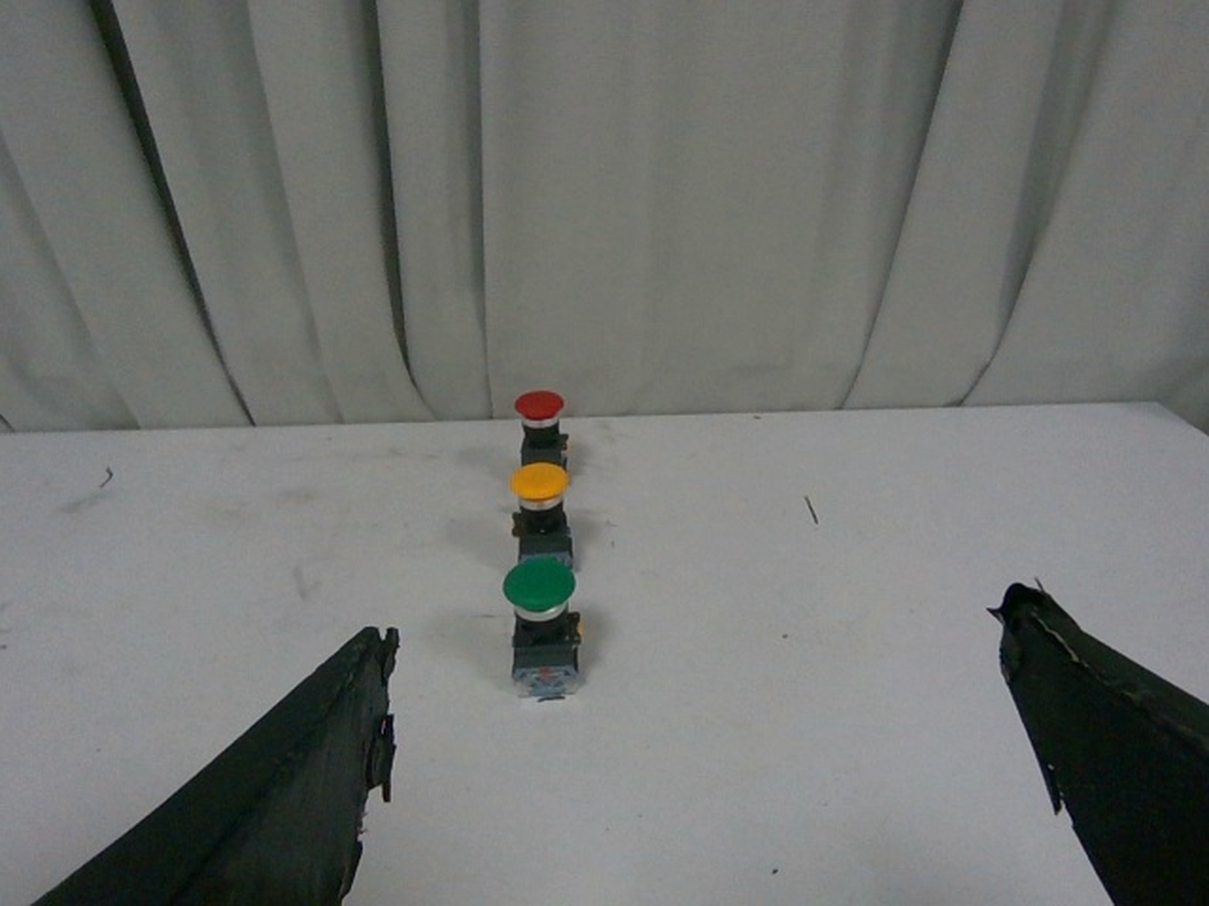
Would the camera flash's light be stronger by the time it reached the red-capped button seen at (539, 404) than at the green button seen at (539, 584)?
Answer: no
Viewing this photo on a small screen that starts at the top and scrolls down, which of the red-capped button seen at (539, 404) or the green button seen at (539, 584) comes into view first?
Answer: the red-capped button
